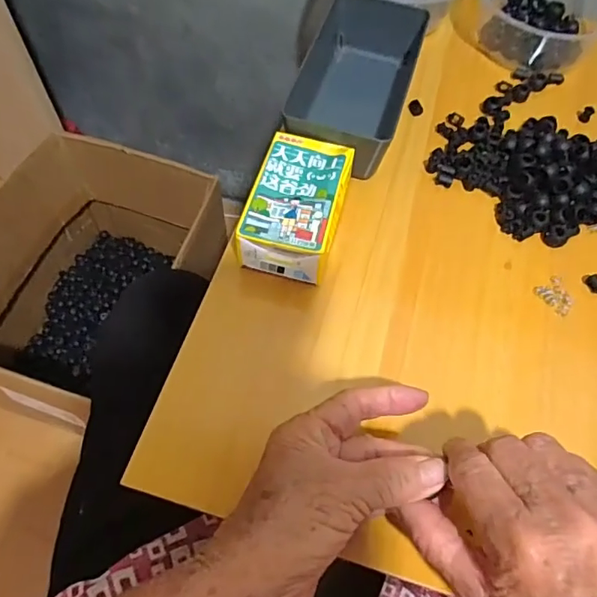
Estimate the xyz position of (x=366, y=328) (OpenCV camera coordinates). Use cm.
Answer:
(4.8, 2.2, 36.2)

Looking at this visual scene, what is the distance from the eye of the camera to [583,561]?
201mm

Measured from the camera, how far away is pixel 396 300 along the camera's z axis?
37.6cm

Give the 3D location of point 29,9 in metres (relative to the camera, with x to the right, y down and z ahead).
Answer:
(-0.434, -0.466, 0.818)

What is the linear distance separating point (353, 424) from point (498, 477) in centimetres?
8.1

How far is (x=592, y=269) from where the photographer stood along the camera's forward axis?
0.395 m

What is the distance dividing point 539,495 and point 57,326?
82.9 centimetres

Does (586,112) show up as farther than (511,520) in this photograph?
Yes

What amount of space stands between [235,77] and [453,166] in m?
0.484

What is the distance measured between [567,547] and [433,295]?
205mm

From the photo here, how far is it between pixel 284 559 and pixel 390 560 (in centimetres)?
10.4

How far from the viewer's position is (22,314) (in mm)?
846

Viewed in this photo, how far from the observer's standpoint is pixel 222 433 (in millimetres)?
329

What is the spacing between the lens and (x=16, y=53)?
726 millimetres

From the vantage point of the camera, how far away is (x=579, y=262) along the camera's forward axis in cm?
39.9

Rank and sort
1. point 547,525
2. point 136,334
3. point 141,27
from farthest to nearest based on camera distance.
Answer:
1. point 141,27
2. point 136,334
3. point 547,525

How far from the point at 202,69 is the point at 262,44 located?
138 millimetres

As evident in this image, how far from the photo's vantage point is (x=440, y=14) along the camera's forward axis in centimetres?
51.9

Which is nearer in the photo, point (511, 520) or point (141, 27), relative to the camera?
point (511, 520)

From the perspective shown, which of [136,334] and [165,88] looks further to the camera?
[165,88]

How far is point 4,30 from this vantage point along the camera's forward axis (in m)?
0.689

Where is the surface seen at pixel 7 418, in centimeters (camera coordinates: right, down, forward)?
(-45.9, 19.0, 79.9)

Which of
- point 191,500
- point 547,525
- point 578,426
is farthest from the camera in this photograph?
point 578,426
